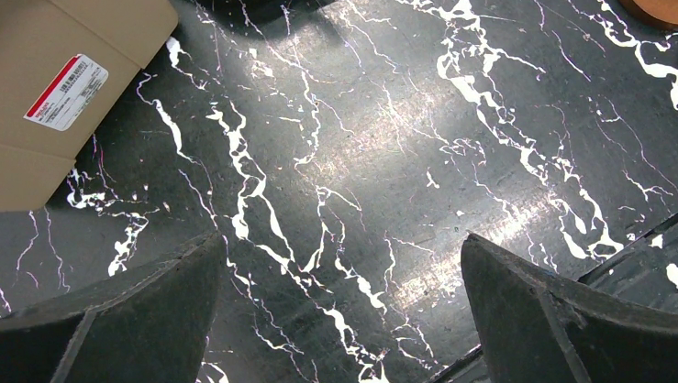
> I'd like the distance from the camera to point (623, 195). (Unit: inches) Reply in plain English.
Around 13 in.
> I'd like the distance from the camera to point (285, 382). (Unit: inches) Reply in plain English.
Around 12 in.
> I'd like the distance from the camera to point (429, 133). (Unit: inches) Reply in plain English.
Around 13 in.
> I'd like the distance from the camera to point (486, 308). (Unit: inches) Reply in plain English.
Around 5 in.
